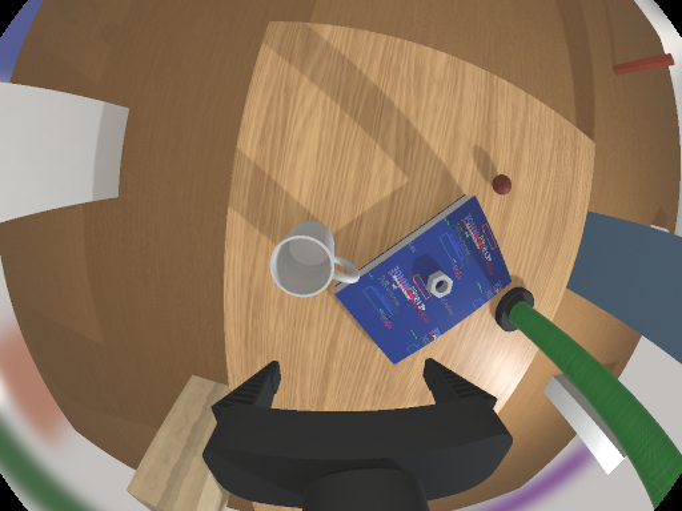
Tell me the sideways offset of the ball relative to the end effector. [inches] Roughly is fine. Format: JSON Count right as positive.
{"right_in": 9}
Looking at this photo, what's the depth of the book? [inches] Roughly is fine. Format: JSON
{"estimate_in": 13}
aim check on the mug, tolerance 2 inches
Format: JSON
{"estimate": false}
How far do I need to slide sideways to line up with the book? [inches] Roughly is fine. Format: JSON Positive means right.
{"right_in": 3}
